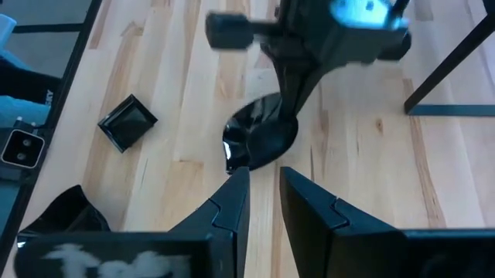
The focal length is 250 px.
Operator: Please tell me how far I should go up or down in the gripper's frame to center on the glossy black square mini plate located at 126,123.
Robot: 4.7cm down
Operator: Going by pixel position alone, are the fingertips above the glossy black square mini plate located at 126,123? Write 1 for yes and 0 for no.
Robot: 0
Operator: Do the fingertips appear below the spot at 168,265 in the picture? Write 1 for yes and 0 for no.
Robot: 0
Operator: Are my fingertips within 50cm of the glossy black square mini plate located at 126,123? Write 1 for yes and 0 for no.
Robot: 1
